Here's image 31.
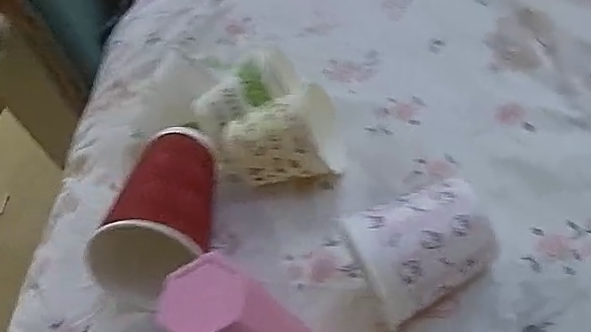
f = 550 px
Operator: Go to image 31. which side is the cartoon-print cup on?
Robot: Right
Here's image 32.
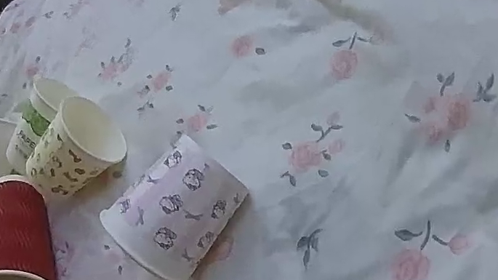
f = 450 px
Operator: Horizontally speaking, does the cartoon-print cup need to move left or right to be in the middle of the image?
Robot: Right
